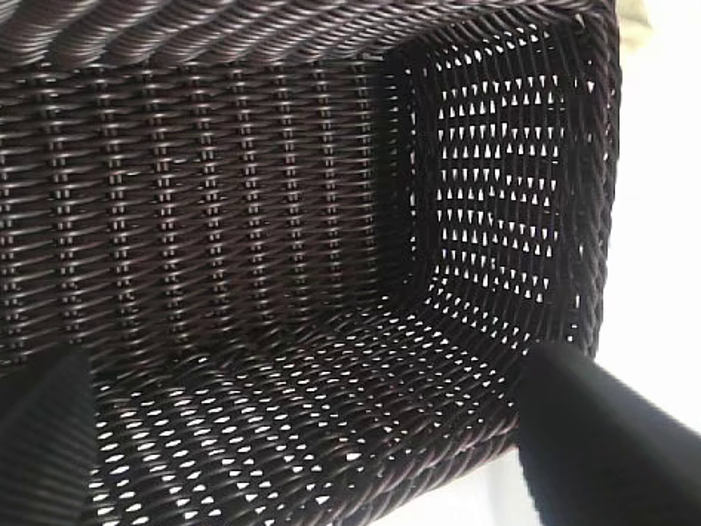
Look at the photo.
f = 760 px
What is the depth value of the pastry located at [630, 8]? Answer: 47.5cm
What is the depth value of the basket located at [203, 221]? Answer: 31.2cm
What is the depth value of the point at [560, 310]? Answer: 33.4cm
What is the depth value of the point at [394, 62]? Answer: 36.0cm
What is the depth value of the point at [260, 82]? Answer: 31.6cm
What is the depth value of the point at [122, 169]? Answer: 28.6cm
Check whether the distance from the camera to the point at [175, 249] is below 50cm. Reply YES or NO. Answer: YES
